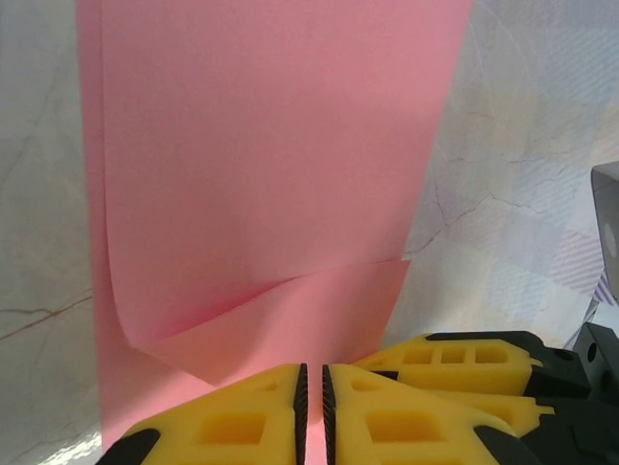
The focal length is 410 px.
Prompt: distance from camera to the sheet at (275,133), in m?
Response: The sheet at (275,133) sits about 0.090 m away.

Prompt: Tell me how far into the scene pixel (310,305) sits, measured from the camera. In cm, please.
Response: It's roughly 11.9 cm from the lens.

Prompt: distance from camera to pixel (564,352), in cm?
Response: I'd estimate 13.4 cm.

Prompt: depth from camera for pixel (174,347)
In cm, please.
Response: The depth is 9.2 cm.

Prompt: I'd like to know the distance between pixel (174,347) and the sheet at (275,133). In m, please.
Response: It's about 0.052 m.

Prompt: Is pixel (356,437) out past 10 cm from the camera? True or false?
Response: False.

